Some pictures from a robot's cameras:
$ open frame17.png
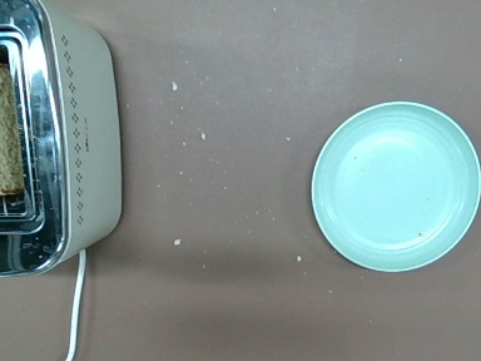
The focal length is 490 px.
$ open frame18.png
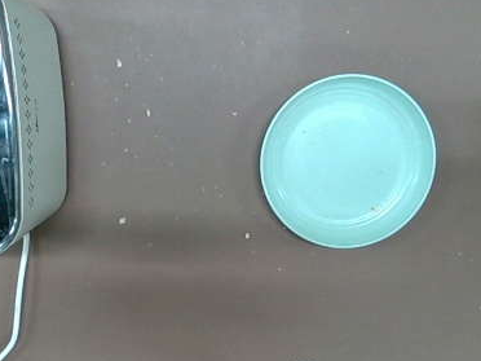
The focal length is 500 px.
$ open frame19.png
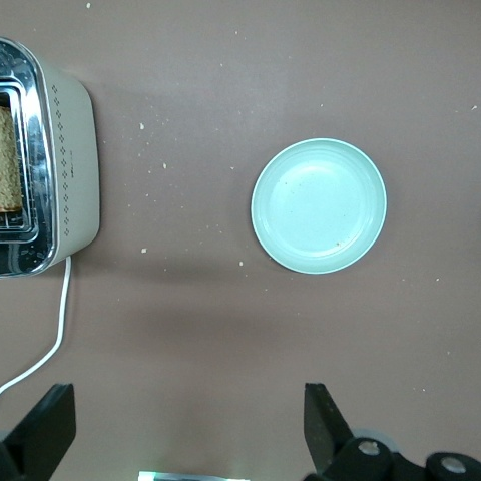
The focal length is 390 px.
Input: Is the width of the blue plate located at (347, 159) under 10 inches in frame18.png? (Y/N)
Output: Y
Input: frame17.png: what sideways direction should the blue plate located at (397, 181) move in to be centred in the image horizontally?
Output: left
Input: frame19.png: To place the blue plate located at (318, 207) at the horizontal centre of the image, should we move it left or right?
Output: left
